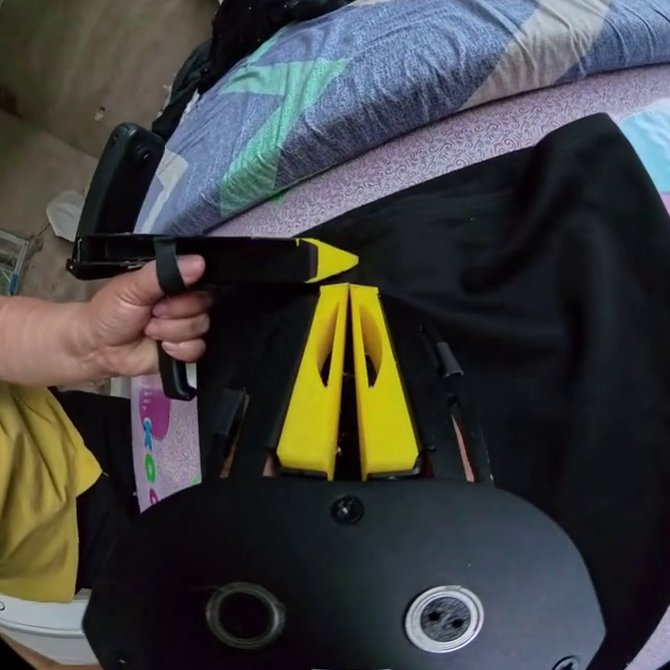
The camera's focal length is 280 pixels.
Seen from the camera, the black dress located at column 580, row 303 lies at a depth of 0.114 m.
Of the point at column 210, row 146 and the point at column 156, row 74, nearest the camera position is the point at column 210, row 146.
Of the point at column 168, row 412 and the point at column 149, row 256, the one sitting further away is the point at column 168, row 412.
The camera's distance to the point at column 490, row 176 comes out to 0.145 m.
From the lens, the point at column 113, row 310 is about 0.139 m away.
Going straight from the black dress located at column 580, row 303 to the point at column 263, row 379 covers 0.157 m.
